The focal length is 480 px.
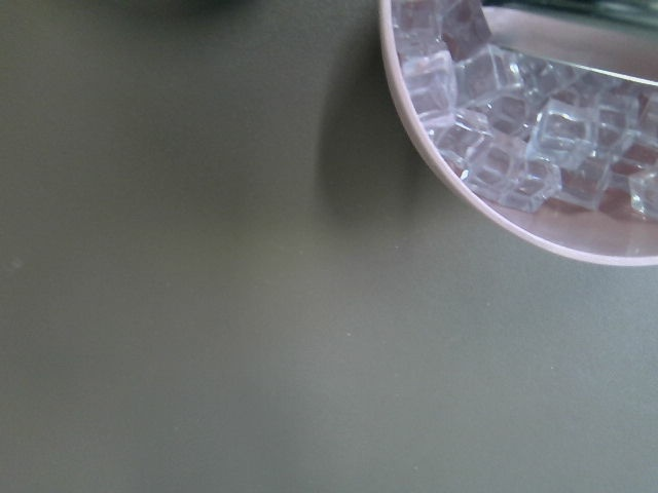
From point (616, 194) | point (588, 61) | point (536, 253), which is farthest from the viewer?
point (536, 253)

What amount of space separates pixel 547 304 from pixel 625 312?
0.051 m

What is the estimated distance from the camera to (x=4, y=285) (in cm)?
26.4

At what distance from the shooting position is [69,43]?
254 mm

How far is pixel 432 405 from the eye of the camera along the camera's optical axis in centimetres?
28.9

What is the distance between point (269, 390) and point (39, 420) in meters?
0.133

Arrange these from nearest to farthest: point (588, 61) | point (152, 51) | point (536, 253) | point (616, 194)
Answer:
1. point (588, 61)
2. point (616, 194)
3. point (152, 51)
4. point (536, 253)

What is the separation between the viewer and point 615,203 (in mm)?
237

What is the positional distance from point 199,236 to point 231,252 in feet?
0.065

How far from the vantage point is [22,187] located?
0.259 metres

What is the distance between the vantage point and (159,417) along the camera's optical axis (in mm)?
278

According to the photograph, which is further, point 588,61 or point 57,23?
point 57,23

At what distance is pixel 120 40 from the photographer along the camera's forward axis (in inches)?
10.05

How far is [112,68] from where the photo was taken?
256 mm

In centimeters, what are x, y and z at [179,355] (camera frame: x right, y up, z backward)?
(-8.7, -6.4, -27.5)

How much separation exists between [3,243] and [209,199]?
115mm

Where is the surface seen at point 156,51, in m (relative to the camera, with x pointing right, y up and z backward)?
(-0.094, 0.105, -0.257)

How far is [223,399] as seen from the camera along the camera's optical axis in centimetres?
27.9

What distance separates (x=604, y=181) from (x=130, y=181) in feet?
0.811

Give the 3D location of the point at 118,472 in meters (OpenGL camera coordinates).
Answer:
(-0.125, -0.134, -0.279)

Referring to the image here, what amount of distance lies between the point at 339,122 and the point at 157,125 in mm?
100

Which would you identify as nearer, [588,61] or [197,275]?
[588,61]

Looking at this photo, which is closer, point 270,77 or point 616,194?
point 616,194
